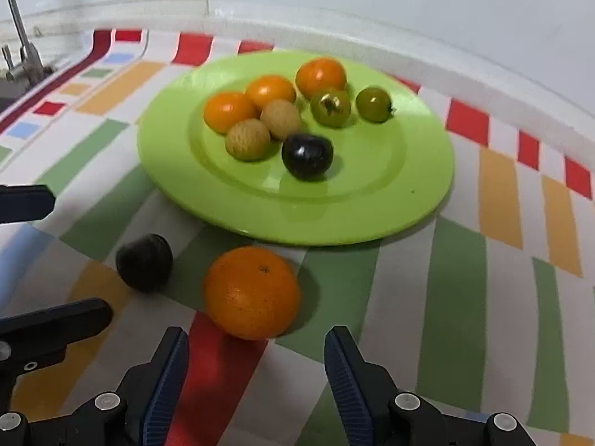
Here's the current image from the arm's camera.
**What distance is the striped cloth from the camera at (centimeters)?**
16.0

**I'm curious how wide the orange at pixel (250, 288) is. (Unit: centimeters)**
4.0

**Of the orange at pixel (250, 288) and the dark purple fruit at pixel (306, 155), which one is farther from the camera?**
dark purple fruit

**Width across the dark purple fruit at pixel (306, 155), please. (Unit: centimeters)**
3.0

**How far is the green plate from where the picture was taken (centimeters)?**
20.8

